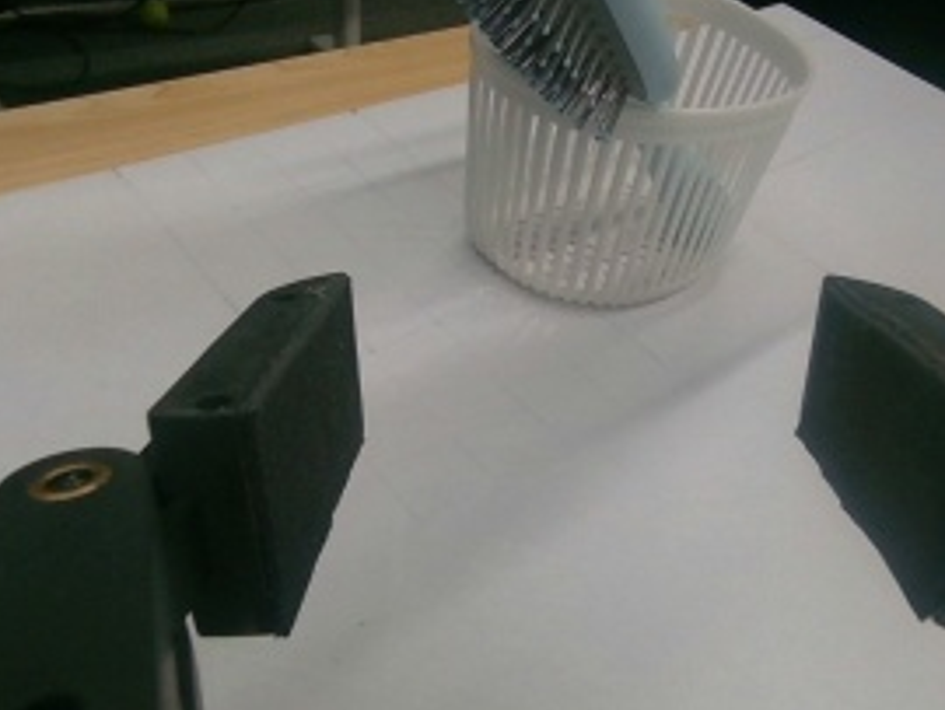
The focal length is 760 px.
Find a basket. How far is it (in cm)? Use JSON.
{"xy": [603, 215], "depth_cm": 27.9}
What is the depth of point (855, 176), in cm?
44.0
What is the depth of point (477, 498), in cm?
24.4
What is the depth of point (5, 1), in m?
1.73
